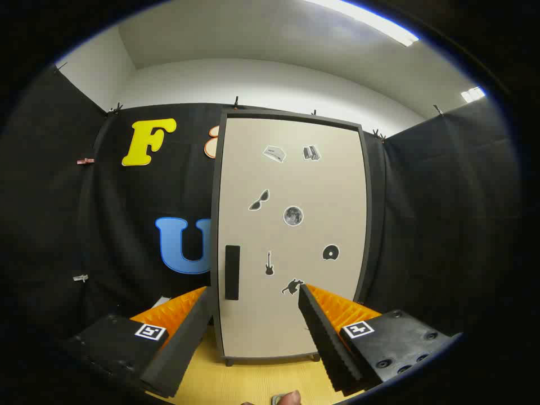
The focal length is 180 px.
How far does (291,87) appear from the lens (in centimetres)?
123.4

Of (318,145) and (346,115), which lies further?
(346,115)

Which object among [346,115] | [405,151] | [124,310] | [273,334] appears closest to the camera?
[273,334]

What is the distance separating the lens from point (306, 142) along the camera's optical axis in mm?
408

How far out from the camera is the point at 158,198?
792 mm

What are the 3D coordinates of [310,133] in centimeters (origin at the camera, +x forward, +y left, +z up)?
(41.2, -10.1, 19.3)

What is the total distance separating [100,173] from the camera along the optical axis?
2.224 ft

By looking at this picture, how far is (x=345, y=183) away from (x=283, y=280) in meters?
0.293

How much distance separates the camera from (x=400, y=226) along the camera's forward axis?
35.66 inches

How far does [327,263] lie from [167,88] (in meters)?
1.549

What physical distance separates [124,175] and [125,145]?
0.676 ft

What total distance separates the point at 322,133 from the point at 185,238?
756mm

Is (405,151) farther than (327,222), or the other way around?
(405,151)

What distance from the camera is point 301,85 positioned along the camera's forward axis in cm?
126.7

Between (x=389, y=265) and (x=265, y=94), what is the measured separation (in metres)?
1.602

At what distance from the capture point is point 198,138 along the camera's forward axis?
87.9 centimetres

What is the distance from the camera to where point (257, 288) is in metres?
0.367

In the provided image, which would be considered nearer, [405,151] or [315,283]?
[315,283]

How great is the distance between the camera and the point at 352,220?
1.328 ft

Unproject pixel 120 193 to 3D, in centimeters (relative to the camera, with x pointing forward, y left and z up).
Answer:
(73.6, 77.8, 6.7)

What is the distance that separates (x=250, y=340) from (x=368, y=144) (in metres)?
1.385

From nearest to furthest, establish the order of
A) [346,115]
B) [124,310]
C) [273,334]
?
[273,334], [124,310], [346,115]

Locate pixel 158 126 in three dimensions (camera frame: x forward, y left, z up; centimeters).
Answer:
(81.6, 61.3, 49.9)
